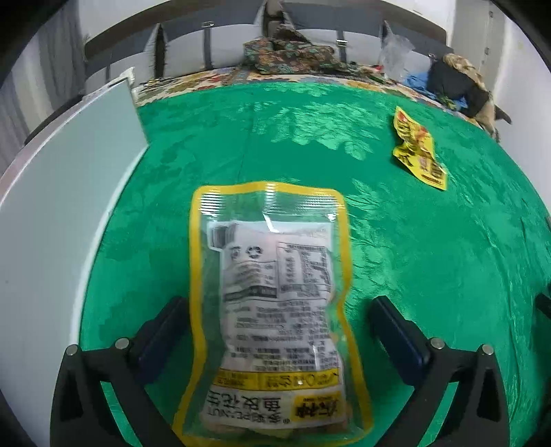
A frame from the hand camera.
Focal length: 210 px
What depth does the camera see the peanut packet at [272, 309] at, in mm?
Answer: about 91 millimetres
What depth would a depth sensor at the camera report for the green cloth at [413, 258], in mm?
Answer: about 128 millimetres
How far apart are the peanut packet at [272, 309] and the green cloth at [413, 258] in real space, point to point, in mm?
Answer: about 107 millimetres
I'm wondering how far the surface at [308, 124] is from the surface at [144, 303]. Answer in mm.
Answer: about 248 millimetres
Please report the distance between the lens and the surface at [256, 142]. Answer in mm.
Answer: about 207 millimetres
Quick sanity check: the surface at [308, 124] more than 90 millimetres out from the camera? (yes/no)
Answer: yes
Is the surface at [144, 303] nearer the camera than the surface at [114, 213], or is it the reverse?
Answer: the surface at [144, 303]
